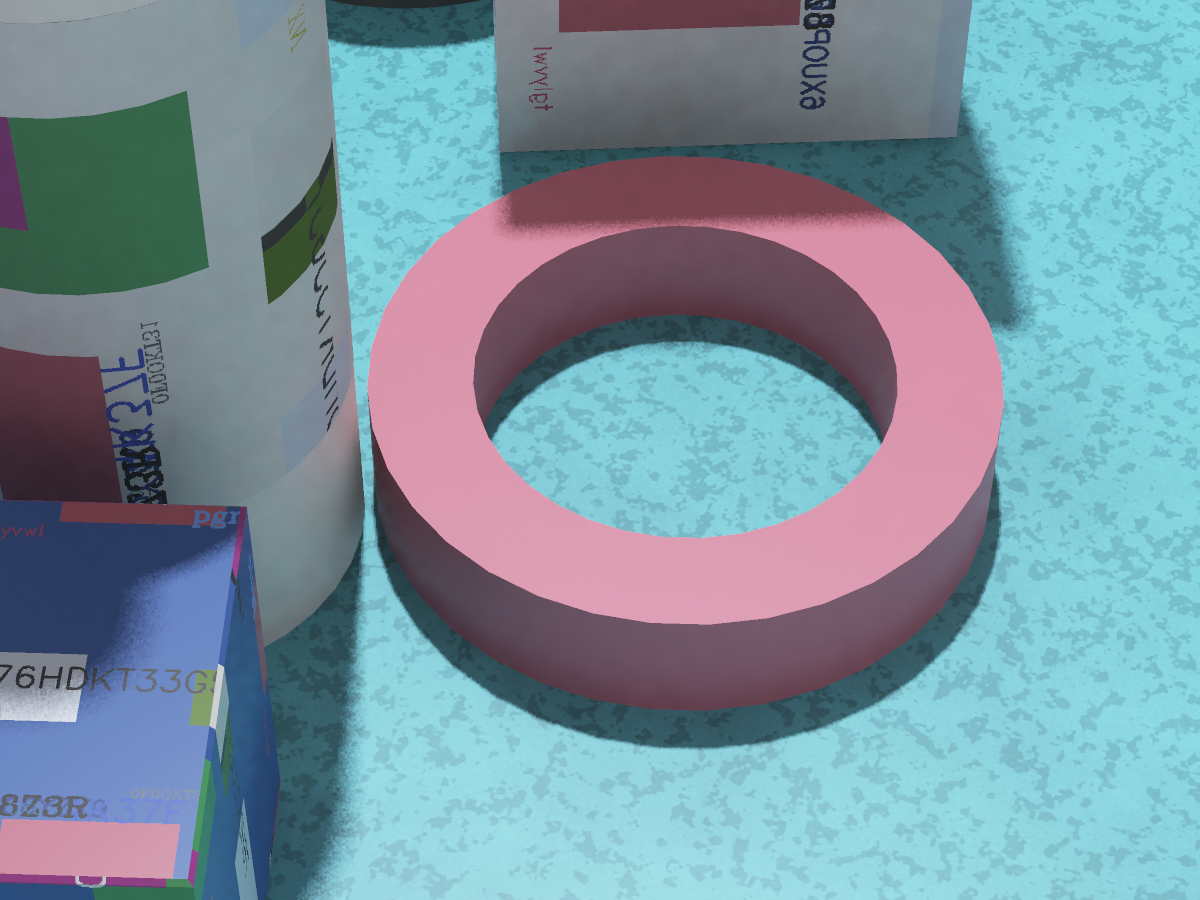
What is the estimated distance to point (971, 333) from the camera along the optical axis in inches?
22.92

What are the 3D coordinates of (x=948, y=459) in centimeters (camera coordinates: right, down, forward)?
(6.1, 0.2, 56.2)

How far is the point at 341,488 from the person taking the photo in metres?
0.560

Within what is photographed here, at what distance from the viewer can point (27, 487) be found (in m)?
0.525

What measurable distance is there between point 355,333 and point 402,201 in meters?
0.037

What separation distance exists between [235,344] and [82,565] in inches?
1.86

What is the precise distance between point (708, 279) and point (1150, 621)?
108mm

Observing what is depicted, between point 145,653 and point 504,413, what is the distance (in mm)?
144

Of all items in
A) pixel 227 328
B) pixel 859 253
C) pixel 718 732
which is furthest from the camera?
pixel 859 253

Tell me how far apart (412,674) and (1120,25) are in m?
0.223

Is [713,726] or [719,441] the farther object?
[719,441]

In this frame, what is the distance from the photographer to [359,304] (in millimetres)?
620

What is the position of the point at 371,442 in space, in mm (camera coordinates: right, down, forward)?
(-41, -1, 583)

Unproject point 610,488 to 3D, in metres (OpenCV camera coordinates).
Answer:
(0.002, 0.007, 0.589)

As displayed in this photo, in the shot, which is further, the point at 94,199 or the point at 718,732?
the point at 718,732

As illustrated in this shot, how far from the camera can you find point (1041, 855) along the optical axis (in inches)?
21.10

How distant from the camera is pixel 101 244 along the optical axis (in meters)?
0.481

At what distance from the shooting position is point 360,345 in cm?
61.3

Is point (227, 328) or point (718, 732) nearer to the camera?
point (227, 328)

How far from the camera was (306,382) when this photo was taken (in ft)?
1.737

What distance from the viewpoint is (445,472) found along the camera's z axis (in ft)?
1.836

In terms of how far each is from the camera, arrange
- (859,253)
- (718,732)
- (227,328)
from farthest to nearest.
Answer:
(859,253)
(718,732)
(227,328)

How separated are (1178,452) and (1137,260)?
50 mm
